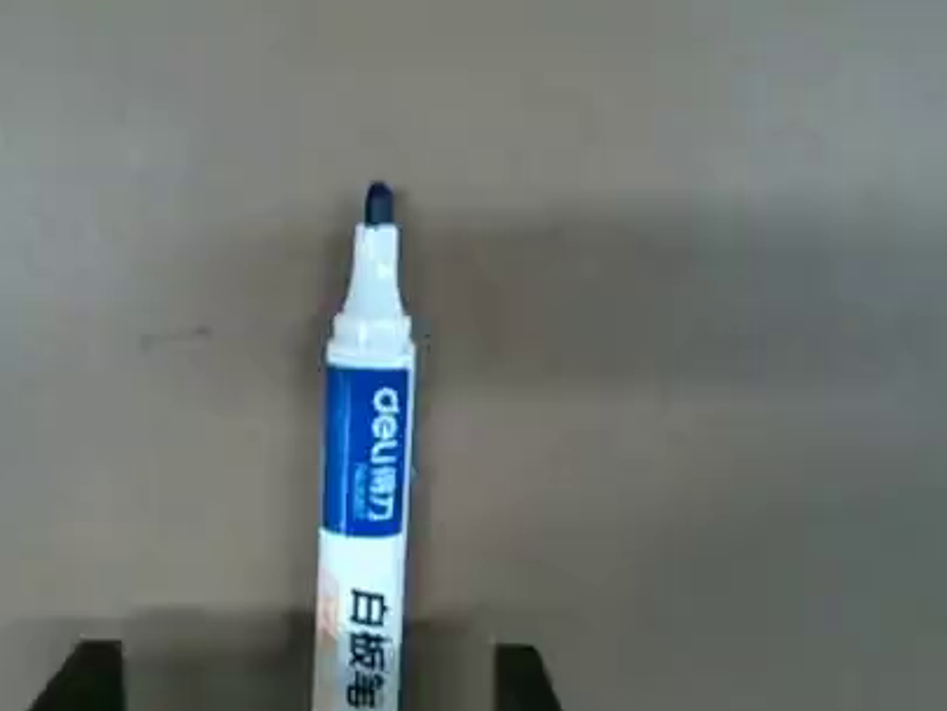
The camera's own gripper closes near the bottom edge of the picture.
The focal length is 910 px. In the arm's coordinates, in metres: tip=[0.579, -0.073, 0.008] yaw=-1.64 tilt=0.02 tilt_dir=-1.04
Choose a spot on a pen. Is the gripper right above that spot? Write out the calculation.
Pen: at (361, 583)
Spot straight below the gripper: (311, 679)
Gap right in the picture ≈ 0.008 m
Gap up in the picture ≈ 0.019 m
Picture right, in the arm's axes = (cos(yaw), sin(yaw)) = (cos(-1.64), sin(-1.64)) = (-0.069, -0.998)
Picture up, in the arm's axes = (-sin(yaw), cos(yaw)) = (0.998, -0.069)
Move = gap right × picture right + gap up × picture up = 0.008 × (-0.069, -0.998) + 0.019 × (0.998, -0.069) = (0.018, -0.009) m
Target = tip + move = (0.579, -0.073) + (0.018, -0.009) = (0.597, -0.082) m
Distance to move = √(0.018² + (-0.009)²) = 0.02012 m
Lined up (within 0.02 m)? 0.02012 ≥ 0.02, so no
